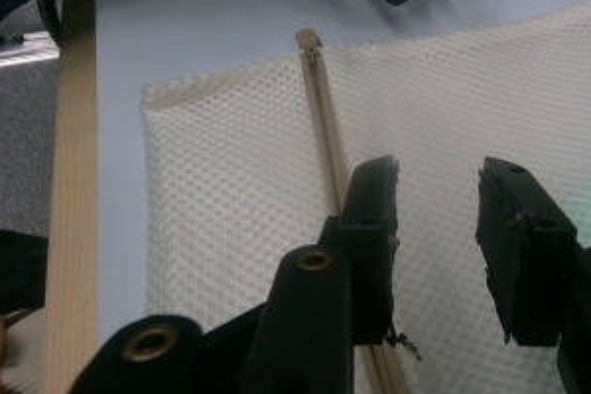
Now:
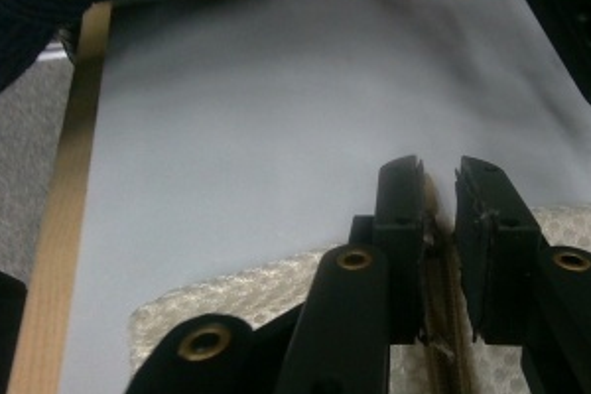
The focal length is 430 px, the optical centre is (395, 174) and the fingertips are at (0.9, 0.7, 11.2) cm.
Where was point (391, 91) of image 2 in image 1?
[288, 7]
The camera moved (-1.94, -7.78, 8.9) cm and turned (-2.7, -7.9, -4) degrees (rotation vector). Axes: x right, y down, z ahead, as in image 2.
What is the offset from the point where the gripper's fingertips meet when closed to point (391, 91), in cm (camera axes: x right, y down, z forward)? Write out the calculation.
In image 1: (288, 7)
Lens distortion: small
Without the rotation = (288, 7) rotated by (2.7, 7.9, 4) degrees = (360, -18)
Parallax in y = -18 - 91 = -109 px
Pixels from centre = -18 - 174 = -192 px
Depth = (focal length * move down - pixels from centre * move ahead) / parallax = (430 * (-7.78) - (-192) * 8.9) / (-109) = (-3345.4 - (-1708.8)) / (-109) = -1636.6 / (-109) = 15.0 cm
Right of the camera = (x - centre x) * depth / focal length = (391 - 395) * 15.0 / 430 = -0.1 cm
Down from the camera = (y - centre y) * depth / focal length = (91 - 174) * 15.0 / 430 = -2.9 cm
From the fingertips = (right, down, depth) - fingertips = (-0.1, -2.9, 15.0) - (0.9, 0.7, 11.2) = (-1.0, -3.6, 3.8) cm
Between the fingers? no
